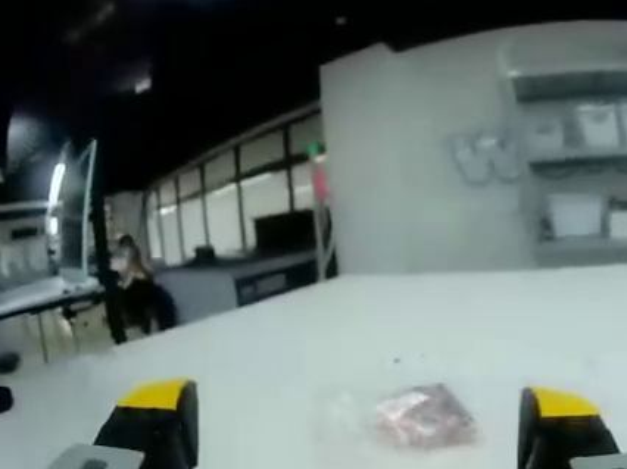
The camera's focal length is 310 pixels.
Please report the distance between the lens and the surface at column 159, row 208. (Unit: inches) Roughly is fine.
212 in.
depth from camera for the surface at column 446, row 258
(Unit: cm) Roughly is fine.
237 cm.
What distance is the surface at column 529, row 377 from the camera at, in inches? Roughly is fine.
9 in.
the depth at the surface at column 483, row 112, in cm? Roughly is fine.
214 cm.
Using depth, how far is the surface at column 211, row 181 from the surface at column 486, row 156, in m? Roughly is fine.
3.85 m.
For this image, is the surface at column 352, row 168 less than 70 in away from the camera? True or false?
False.
